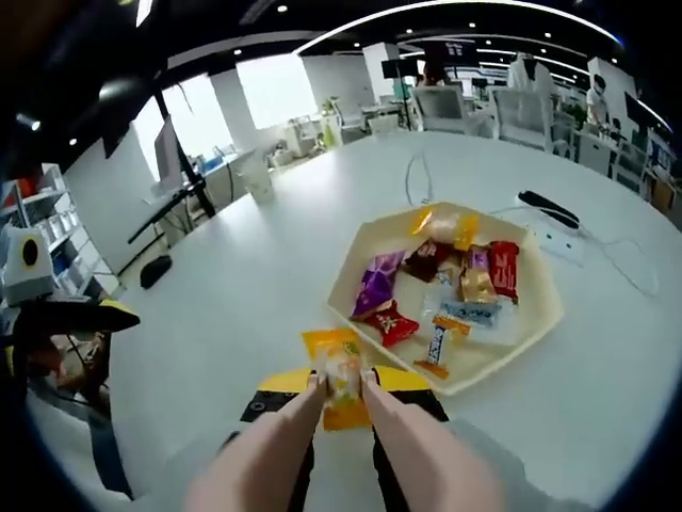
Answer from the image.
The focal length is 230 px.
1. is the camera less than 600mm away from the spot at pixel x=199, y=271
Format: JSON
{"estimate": true}
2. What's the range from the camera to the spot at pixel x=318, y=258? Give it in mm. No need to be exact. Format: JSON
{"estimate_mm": 281}
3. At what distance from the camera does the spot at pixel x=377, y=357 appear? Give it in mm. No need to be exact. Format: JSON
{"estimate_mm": 157}
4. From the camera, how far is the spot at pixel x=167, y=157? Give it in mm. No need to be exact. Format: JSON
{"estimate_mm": 528}
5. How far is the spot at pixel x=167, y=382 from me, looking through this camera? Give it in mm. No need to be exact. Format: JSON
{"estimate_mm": 175}
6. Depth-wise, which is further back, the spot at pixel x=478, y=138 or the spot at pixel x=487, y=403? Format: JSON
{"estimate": "spot at pixel x=478, y=138"}
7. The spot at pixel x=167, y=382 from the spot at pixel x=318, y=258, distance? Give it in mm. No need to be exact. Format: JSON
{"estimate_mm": 251}
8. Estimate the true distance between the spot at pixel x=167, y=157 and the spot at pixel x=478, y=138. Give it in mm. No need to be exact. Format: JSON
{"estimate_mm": 1099}
